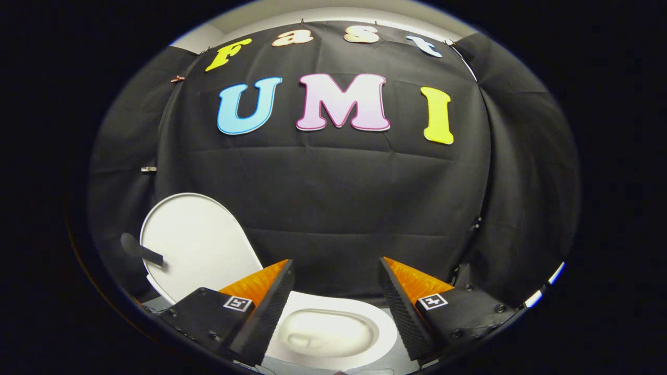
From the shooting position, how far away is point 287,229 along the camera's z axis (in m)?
0.700

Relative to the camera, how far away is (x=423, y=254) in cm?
72.9

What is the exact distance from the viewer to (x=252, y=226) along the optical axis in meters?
0.697

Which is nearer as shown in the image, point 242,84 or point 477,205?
point 242,84

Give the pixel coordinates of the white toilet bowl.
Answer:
(329, 333)

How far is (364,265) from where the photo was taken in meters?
0.741

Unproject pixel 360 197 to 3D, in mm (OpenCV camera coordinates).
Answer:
(91, 14, 670)

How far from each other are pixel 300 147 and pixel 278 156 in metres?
0.102

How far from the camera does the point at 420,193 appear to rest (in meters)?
0.662

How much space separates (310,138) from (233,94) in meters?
0.500

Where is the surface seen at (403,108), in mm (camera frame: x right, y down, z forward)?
(269, -406, 584)

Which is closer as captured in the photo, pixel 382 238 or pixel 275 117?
pixel 275 117

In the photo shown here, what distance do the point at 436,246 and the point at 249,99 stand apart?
1193mm

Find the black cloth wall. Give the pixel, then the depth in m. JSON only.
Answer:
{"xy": [334, 198], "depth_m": 0.672}

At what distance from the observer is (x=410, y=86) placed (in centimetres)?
55.4

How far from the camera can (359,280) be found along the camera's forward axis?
2.505 feet

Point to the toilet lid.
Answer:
(196, 245)

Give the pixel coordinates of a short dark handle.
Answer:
[140, 250]

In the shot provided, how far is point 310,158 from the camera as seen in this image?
0.641m

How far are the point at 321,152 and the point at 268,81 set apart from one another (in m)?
0.481
